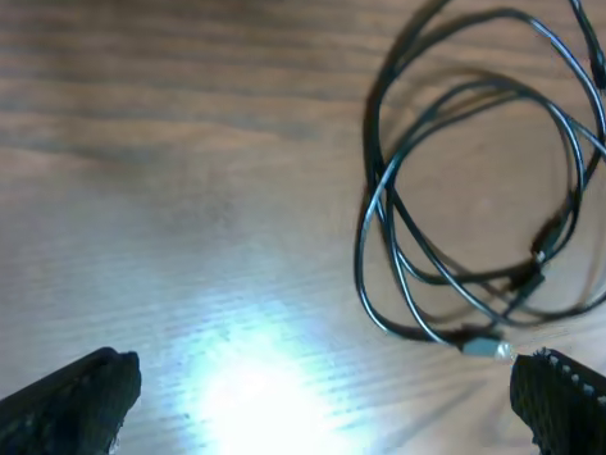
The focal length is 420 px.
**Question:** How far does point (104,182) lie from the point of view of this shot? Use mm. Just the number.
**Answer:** 200

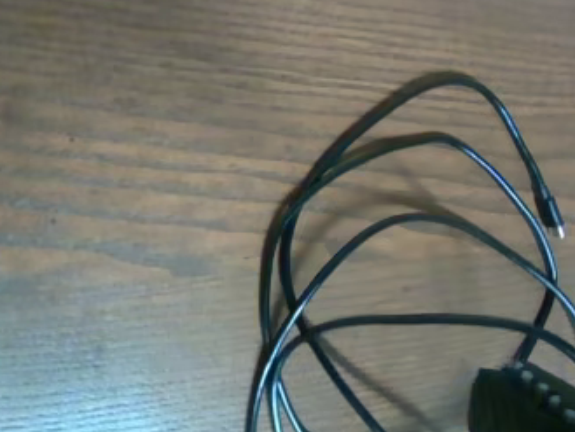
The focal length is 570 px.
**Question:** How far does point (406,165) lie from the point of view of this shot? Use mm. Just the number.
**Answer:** 309

